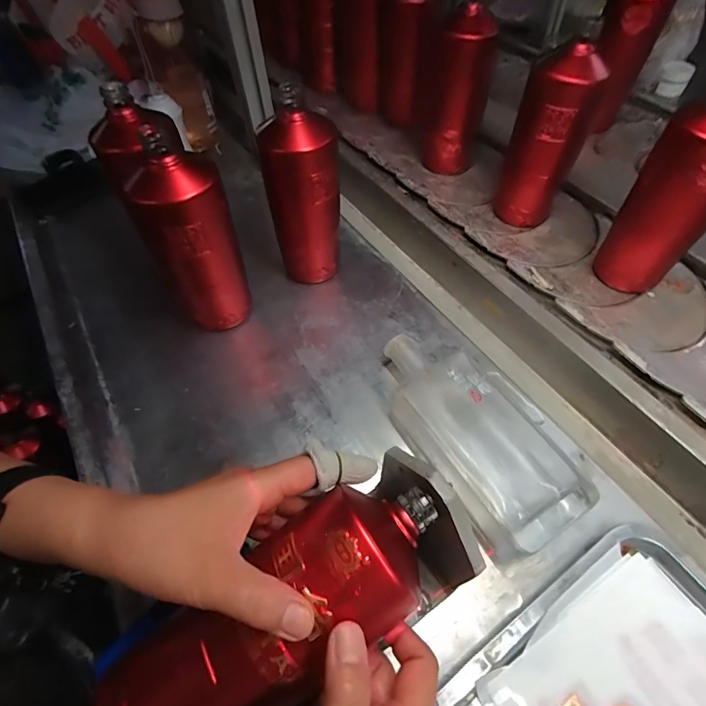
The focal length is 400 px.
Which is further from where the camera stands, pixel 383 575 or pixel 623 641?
pixel 623 641

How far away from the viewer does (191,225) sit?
1.146 feet

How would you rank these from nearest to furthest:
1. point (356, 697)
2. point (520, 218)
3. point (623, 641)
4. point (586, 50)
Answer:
point (356, 697) → point (623, 641) → point (586, 50) → point (520, 218)

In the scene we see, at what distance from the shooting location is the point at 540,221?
0.549m

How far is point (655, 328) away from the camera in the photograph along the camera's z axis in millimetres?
437

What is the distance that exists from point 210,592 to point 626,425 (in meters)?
0.398

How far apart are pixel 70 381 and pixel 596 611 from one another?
0.537m

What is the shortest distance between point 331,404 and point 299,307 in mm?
143

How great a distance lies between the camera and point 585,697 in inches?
11.05

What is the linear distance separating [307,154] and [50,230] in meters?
0.507

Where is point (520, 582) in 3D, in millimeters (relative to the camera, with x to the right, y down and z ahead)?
(137, 188, 326)

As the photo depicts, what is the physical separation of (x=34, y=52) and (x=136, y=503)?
2.731 ft

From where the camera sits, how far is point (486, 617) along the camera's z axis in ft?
1.021

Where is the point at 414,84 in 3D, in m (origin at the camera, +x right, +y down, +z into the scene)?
(0.103, -0.452, 0.669)

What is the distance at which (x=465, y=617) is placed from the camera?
1.024 feet

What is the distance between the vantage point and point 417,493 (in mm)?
253

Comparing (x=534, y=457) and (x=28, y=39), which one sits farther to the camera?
(x=28, y=39)

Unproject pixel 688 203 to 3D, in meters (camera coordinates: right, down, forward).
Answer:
(0.309, -0.138, 0.367)

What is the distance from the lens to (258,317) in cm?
48.7

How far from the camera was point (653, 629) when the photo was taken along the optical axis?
30.3cm

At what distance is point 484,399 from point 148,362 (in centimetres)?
36.3

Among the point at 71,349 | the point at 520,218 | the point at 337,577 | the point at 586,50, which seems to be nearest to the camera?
the point at 337,577

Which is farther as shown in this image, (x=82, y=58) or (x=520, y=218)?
(x=82, y=58)
